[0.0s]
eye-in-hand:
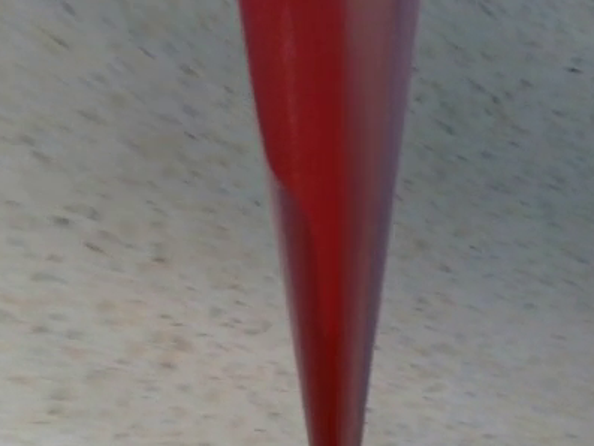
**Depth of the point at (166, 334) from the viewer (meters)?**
0.199

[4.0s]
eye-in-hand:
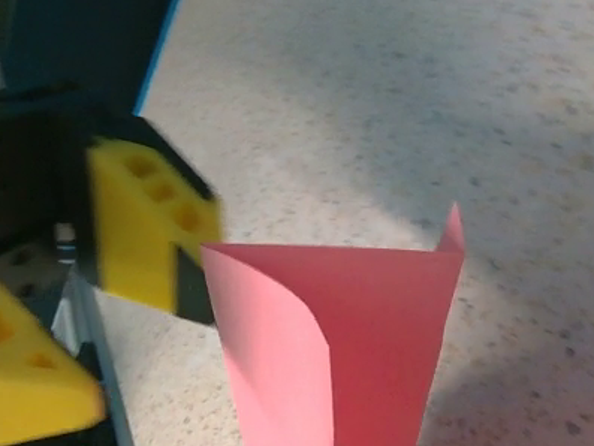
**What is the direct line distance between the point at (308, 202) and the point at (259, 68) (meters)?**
0.147

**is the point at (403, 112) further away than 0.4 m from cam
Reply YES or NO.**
NO

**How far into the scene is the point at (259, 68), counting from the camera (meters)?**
0.418

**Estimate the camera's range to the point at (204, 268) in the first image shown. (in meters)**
0.203

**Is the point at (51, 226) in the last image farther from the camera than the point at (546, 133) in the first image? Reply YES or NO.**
NO

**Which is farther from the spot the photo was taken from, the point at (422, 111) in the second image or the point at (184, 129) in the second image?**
point at (184, 129) in the second image

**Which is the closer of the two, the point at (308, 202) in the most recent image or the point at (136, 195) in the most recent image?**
point at (136, 195) in the most recent image

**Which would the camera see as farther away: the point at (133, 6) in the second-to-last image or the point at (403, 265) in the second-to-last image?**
point at (403, 265) in the second-to-last image

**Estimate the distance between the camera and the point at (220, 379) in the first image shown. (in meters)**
0.204

